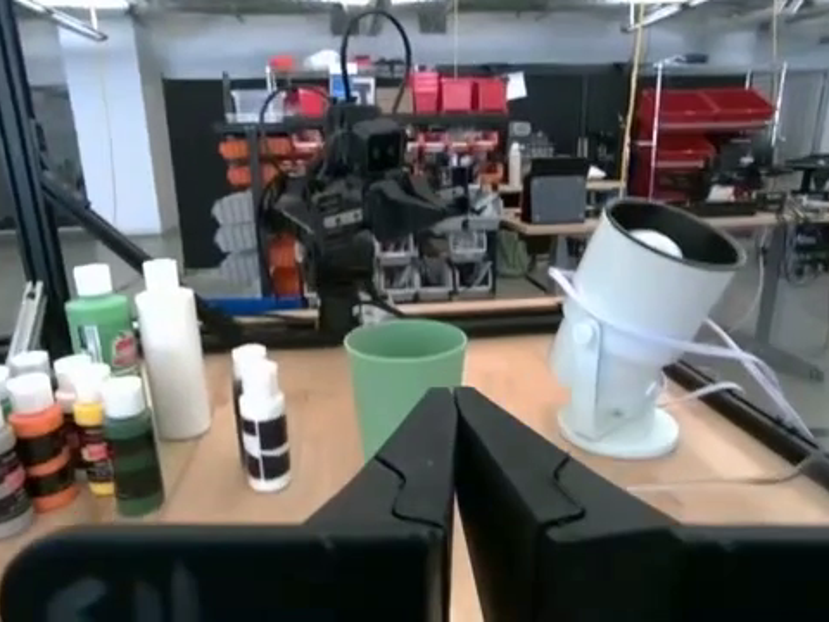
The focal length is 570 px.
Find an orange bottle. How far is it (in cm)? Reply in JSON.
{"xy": [37, 420], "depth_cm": 40.2}
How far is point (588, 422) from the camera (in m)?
0.469
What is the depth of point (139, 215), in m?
4.070
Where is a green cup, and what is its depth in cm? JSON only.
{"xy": [405, 363], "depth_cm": 35.8}
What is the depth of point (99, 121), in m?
4.015
